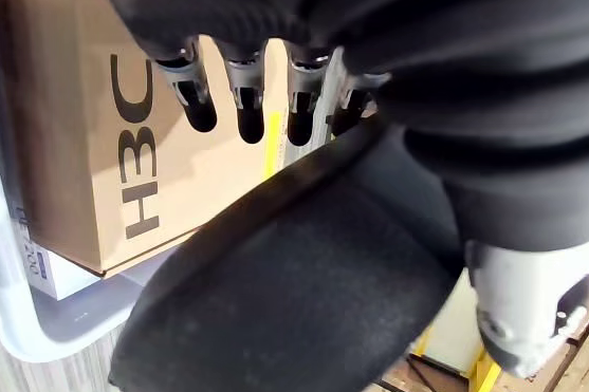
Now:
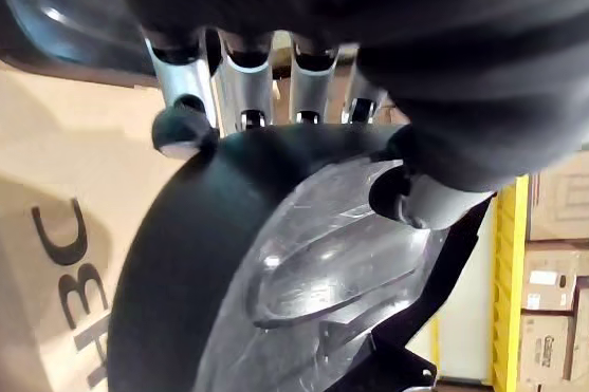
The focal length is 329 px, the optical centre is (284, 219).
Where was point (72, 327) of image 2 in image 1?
[123, 180]
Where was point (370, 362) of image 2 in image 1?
hidden
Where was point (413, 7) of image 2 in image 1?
on the gripper
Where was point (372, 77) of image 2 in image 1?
on the gripper
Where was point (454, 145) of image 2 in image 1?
on the gripper
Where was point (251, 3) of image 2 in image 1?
on the gripper
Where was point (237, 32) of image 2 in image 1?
on the gripper
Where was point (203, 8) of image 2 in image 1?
on the gripper
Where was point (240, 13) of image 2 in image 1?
on the gripper
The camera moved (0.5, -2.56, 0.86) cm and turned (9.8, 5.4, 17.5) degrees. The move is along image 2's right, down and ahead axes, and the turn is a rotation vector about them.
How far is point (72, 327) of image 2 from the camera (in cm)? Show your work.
Same point in image 1: (123, 180)
Lens distortion: small
With the camera's turn undone = (123, 180) rotated by (-9.8, -5.4, -17.5) degrees = (86, 293)
Disparity in y = 293 - 327 = -34 px
Pixels from centre = 293 - 219 = 74 px
Depth = (focal length · move down - pixels from centre · move ahead) / disparity = (329 · (-2.56) - 74 · 0.86) / (-34) = (-842.24 - 63.64) / (-34) = -905.88 / (-34) = 26.6 cm
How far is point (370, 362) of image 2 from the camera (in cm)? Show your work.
Same point in image 1: hidden, so can't triangulate
Depth by eye ≈ 31.2 cm
